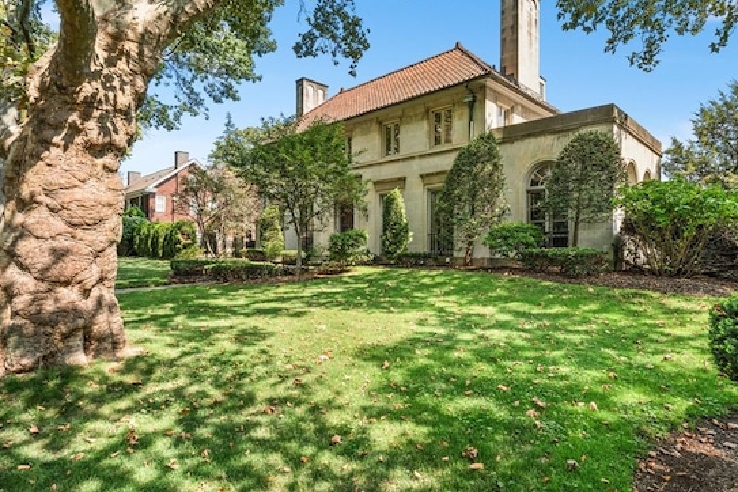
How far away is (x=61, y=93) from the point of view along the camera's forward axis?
4244 millimetres

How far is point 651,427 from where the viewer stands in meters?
3.36

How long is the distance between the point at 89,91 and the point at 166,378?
306 centimetres

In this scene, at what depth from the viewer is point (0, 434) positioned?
3.21m

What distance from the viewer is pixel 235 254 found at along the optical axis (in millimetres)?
23425

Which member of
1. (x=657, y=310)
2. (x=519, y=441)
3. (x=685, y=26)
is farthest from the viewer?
(x=685, y=26)

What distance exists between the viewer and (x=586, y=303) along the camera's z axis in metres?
7.42

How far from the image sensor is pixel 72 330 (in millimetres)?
4282

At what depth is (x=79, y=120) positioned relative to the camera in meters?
4.33

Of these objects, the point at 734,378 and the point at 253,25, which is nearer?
the point at 734,378

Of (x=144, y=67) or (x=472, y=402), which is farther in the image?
(x=144, y=67)

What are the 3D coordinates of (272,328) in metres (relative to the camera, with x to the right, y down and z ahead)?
(-1.44, 1.24, 6.14)

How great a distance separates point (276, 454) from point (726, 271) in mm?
12085

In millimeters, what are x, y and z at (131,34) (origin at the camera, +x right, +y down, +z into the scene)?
(-2576, -2304, 4505)

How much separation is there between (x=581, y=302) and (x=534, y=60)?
42.3 feet

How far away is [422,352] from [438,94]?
13.0 meters

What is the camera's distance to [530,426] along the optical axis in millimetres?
3302

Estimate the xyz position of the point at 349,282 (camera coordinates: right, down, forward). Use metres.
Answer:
(-0.50, 1.00, 11.17)

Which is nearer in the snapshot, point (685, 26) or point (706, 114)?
point (685, 26)

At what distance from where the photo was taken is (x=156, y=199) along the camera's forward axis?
120ft

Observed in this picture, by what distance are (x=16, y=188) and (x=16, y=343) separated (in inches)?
61.6

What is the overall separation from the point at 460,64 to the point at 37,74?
15.2m

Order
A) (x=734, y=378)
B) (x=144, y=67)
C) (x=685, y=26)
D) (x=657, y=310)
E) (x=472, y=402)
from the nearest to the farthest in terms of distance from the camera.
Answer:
1. (x=734, y=378)
2. (x=472, y=402)
3. (x=144, y=67)
4. (x=657, y=310)
5. (x=685, y=26)
